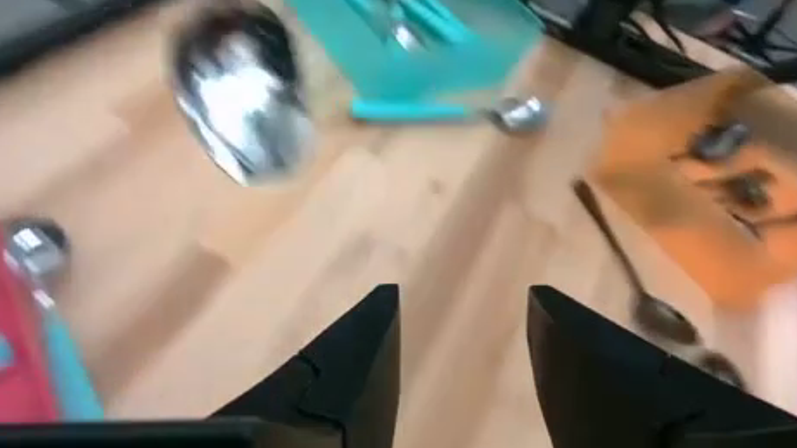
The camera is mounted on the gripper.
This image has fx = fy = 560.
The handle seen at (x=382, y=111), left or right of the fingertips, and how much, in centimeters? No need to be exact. Left: 4 cm.
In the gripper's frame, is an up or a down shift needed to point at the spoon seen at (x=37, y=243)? Down.
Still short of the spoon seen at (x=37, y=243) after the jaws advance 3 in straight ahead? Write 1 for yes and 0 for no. 1
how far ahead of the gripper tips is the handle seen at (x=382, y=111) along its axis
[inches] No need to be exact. 15 in.
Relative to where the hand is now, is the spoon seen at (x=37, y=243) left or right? Left.
